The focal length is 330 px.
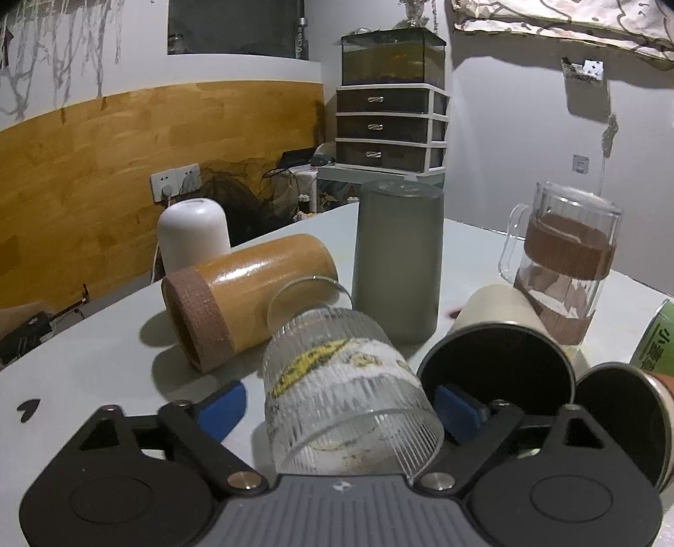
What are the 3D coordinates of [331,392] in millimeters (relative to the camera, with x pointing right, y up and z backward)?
(-2, -43, -112)

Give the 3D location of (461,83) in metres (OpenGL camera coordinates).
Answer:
(0.414, 0.657, -0.917)

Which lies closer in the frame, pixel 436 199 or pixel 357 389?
pixel 357 389

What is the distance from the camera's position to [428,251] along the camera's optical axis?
8.81 inches

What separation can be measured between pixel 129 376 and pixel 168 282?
9.2 cm

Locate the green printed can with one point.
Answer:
(666, 344)

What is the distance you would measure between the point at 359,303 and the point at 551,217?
161 millimetres

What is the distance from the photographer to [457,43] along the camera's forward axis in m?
0.854

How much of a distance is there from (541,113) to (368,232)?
969 mm

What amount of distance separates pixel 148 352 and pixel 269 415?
0.172 m

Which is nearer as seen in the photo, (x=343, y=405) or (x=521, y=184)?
(x=343, y=405)

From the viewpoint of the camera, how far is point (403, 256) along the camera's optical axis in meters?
0.223

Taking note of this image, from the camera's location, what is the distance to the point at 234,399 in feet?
0.405

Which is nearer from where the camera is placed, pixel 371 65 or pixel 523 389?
pixel 523 389

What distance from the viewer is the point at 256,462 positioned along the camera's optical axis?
15.3 cm

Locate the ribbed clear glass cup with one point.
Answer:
[342, 397]

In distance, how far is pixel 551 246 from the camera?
19.3 centimetres

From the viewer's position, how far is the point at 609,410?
11.4 cm

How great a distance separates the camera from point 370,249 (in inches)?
9.09
